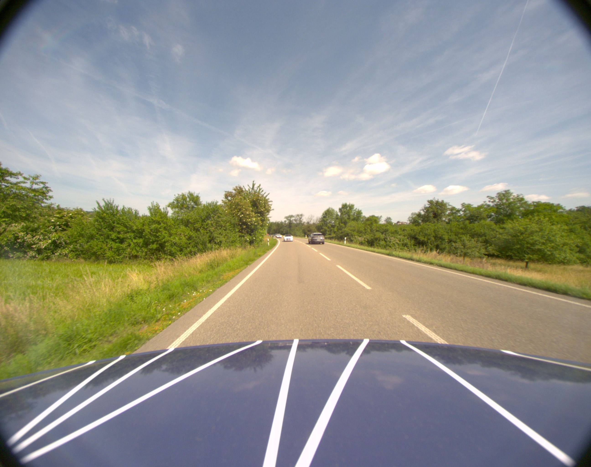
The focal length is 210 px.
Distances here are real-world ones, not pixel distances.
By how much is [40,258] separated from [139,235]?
16.5ft

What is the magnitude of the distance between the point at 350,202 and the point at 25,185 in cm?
5346

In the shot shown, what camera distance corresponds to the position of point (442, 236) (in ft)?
113

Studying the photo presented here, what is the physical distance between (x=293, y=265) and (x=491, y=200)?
5345cm

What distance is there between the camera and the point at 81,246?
47.3ft

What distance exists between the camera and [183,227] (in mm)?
17641

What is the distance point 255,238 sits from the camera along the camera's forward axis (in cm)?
2359

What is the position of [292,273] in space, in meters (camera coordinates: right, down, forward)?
(-0.18, 1.58, 8.76)

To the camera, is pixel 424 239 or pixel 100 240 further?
pixel 424 239

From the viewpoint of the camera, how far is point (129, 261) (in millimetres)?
14983

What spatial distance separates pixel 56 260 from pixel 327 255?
17.9 meters

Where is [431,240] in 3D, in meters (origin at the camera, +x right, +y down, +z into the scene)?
(21.75, 0.73, 33.51)

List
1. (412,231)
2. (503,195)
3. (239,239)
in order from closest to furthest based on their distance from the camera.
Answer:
(239,239) < (412,231) < (503,195)

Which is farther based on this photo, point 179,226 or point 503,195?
point 503,195

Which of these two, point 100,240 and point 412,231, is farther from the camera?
point 412,231

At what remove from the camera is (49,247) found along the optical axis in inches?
521

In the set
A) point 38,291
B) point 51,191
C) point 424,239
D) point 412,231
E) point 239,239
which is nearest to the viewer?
point 38,291

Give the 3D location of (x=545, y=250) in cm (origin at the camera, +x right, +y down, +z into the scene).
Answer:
(2172, 124, 1814)

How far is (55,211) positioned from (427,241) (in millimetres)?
48809

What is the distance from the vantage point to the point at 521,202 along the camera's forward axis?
123ft

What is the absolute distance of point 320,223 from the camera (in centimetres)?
7202

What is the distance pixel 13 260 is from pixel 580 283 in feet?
121

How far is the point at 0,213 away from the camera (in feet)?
40.1
